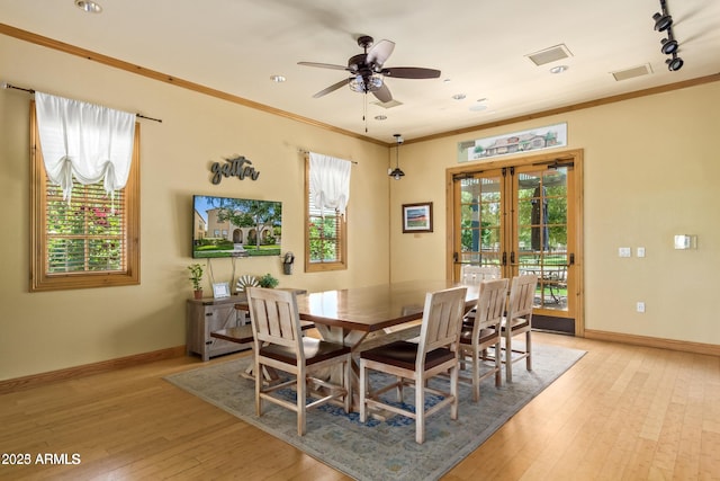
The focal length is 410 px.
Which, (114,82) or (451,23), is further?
(114,82)

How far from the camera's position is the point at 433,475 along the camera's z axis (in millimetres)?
2156

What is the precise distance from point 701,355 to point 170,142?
6.25 meters

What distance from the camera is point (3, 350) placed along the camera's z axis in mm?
3402

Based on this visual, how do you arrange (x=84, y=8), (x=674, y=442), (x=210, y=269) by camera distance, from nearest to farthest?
(x=674, y=442) → (x=84, y=8) → (x=210, y=269)

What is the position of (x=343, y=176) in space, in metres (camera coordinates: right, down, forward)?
(-0.25, -1.00, 6.34)

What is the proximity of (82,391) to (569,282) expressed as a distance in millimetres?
5562

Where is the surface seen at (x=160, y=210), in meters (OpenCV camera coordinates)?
(-2.13, -0.32, 4.35)

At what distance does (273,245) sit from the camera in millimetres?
5391

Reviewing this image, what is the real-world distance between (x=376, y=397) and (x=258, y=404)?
2.76 feet

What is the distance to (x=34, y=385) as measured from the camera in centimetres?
352

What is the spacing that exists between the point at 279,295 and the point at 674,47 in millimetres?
3529

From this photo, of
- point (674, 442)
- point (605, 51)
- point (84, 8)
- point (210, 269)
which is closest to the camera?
point (674, 442)

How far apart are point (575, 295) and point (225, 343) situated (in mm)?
4430

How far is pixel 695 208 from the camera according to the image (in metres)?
4.56

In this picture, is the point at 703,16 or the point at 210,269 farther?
the point at 210,269

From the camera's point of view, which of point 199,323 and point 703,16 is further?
point 199,323

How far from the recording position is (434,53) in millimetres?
3889

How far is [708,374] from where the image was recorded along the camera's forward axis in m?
3.81

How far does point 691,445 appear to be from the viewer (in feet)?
8.18

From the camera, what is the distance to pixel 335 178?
6223 mm

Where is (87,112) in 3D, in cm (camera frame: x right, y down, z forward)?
(-252, -119, 377)

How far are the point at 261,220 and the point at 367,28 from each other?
2708mm
